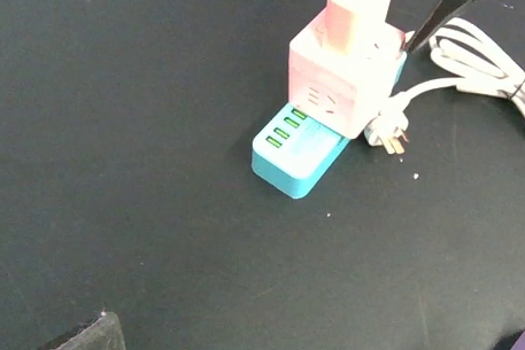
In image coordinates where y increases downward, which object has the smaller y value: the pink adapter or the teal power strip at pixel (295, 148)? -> the pink adapter
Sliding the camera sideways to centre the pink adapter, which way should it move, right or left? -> right
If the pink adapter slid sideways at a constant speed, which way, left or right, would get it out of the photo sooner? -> right
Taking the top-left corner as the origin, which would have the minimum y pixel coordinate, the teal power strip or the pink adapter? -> the pink adapter
